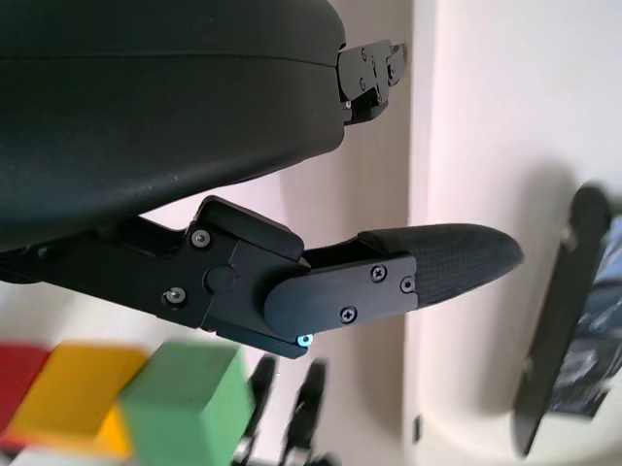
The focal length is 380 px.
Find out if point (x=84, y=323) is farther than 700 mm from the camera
Nope
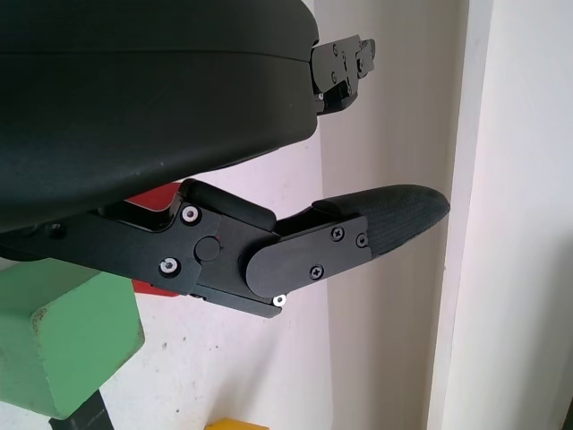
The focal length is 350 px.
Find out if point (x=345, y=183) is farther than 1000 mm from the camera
Nope
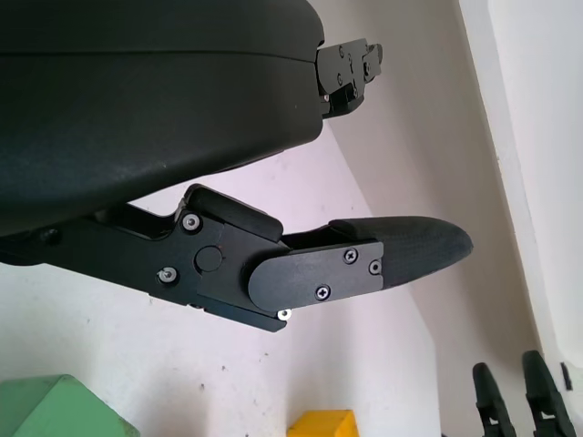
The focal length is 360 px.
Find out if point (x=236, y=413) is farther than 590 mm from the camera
Nope
